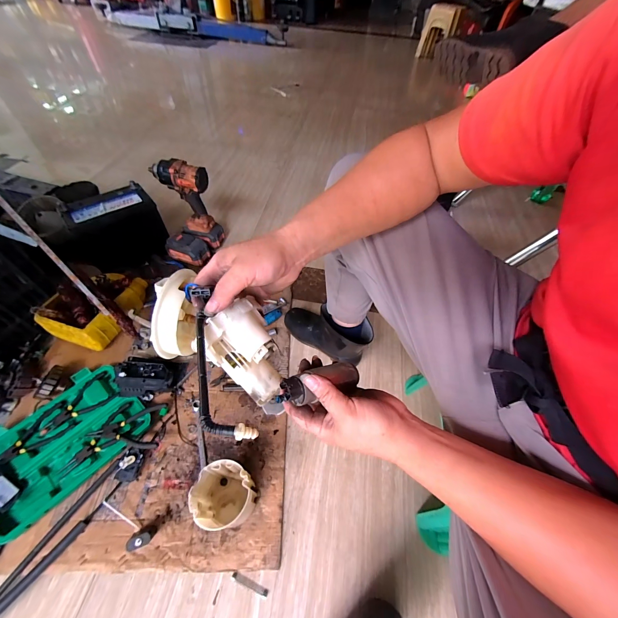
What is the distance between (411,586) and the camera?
49.9 cm

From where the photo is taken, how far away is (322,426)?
0.291 metres

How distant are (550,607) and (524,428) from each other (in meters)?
0.135

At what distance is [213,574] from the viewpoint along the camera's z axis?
1.675 feet

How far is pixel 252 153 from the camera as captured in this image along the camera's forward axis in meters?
1.466

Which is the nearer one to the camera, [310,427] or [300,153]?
[310,427]

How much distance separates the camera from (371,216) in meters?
0.333

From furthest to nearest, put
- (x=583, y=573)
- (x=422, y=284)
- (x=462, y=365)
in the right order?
(x=422, y=284) → (x=462, y=365) → (x=583, y=573)

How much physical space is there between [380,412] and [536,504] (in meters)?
0.134

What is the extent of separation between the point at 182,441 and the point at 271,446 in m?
0.201

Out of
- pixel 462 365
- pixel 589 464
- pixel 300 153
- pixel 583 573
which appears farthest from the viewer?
pixel 300 153

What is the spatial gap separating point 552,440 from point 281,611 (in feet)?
1.749

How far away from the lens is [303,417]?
301 millimetres

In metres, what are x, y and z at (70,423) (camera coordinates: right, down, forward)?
(-0.541, 0.261, 0.628)

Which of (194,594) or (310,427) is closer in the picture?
(310,427)

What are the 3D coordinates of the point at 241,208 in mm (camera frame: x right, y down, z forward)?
(-286, -428, 1177)

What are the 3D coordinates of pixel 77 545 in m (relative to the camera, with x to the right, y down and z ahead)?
(-0.433, 0.443, 0.518)

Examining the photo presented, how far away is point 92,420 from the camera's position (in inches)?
24.78

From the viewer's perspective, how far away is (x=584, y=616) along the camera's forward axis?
0.197m

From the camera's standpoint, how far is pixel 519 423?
29.0 cm

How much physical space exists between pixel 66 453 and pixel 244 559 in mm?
439

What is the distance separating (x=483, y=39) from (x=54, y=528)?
4.836ft

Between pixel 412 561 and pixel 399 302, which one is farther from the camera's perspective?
pixel 412 561
